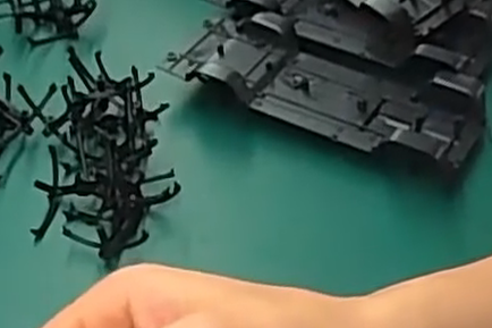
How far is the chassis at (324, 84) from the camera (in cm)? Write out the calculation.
Opposite edges: (169, 55), (474, 150)
Real size ≈ 19.7 cm
Apparent size = √((474 - 169)² + (150 - 55)²) = 319 px
Focal length ≈ 810 px
Distance = focal length × real size / apparent size = 810 × 19.7 / 319 = 50.0 cm
